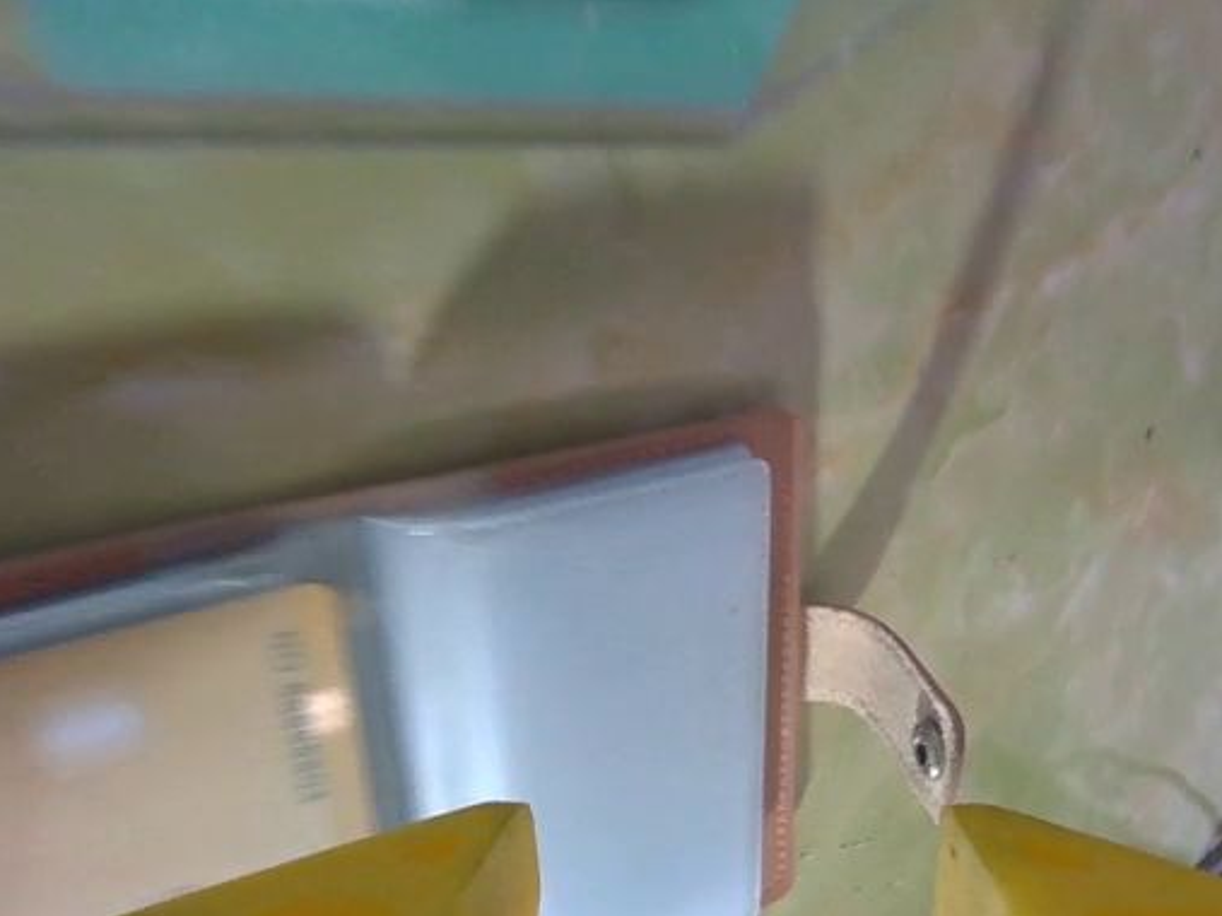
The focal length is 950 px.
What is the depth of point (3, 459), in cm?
10.2
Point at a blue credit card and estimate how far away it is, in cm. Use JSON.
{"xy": [249, 8], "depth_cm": 9.2}
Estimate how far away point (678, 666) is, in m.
0.153
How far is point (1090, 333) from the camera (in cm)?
22.6
